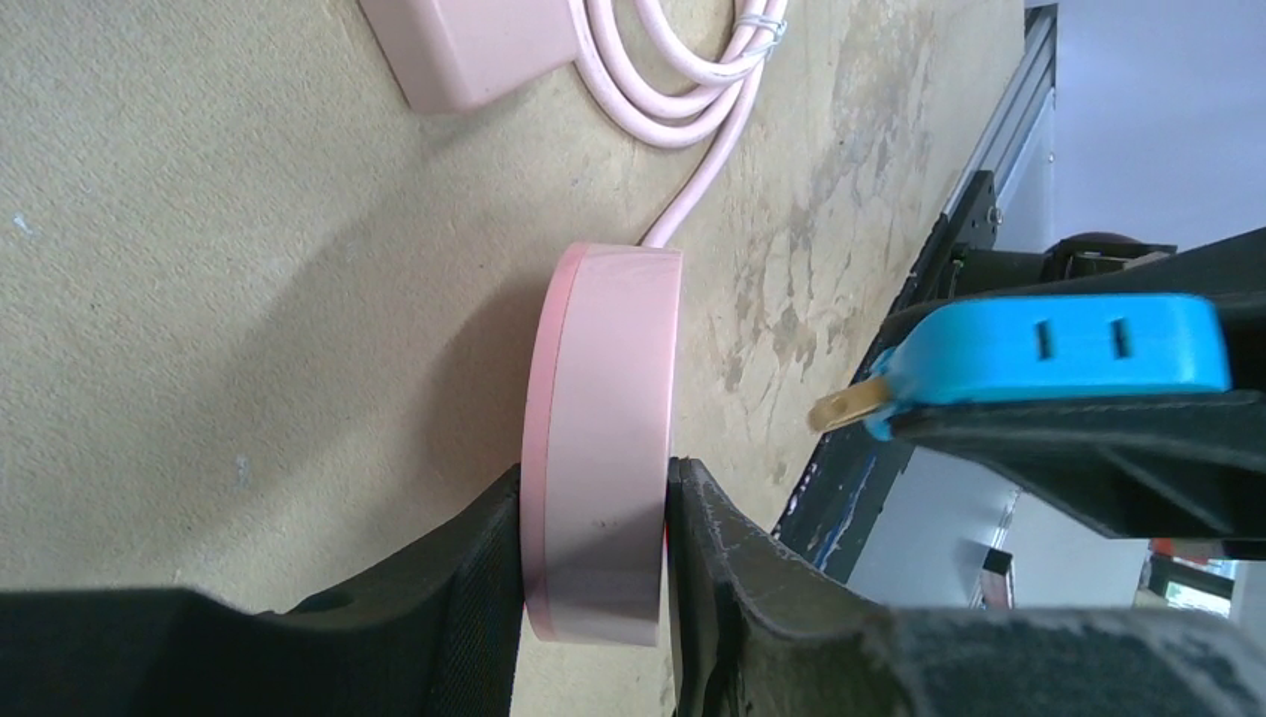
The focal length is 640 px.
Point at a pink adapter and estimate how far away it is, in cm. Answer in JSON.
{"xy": [599, 384], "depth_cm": 12.1}
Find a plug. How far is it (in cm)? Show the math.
Pixel: (468, 48)
Edges: (385, 56), (575, 56)
Span in pixels = 575 - 385 = 190 px
Real span ≈ 4.3 cm
Depth = focal length * real span / span in pixels = 640 * 4.3 / 190 = 14.5 cm
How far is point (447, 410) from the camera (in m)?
0.175
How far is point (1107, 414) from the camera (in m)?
0.116
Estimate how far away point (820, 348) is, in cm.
34.3
